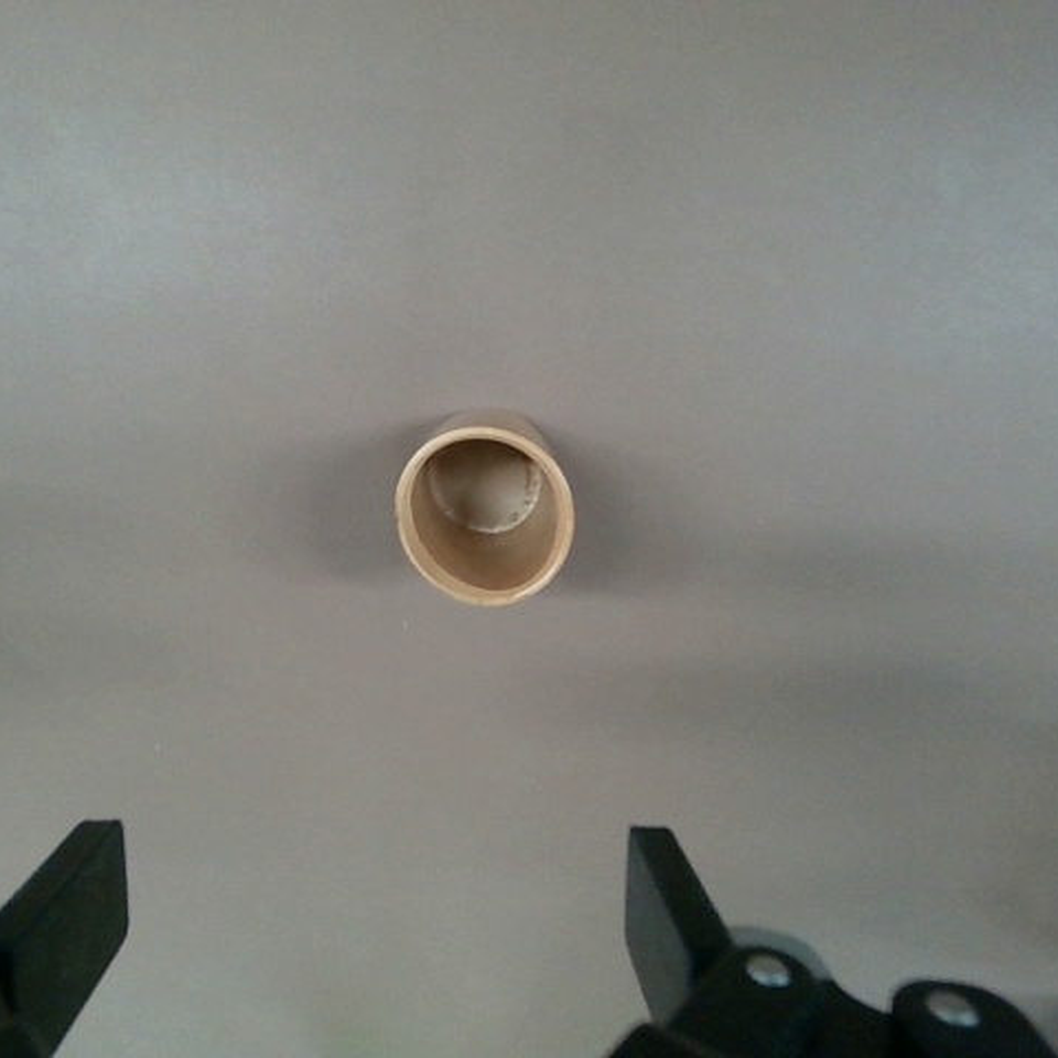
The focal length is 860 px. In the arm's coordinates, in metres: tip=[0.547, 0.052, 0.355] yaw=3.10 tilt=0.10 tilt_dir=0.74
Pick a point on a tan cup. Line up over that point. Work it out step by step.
Tan cup: pixel (483, 490)
Going straight down, the gripper lands at: (458, 528)
Gap right in the picture ≈ 0.014 m
Gap up in the picture ≈ 0.020 m
Picture right, in the arm's axes = (cos(yaw), sin(yaw)) = (cos(3.10), sin(3.10)) = (-0.999, 0.042)
Picture up, in the arm's axes = (-sin(yaw), cos(yaw)) = (-0.042, -0.999)
Move = gap right × picture right + gap up × picture up = 0.014 × (-0.999, 0.042) + 0.020 × (-0.042, -0.999) = (-0.015, -0.019) m
Target = tip + move = (0.547, 0.052) + (-0.015, -0.019) = (0.532, 0.033) m
Distance to move = √((-0.015)² + (-0.019)²) = 0.024 m
Lined up already (within 0.02 m)? 0.024 ≥ 0.02, so no
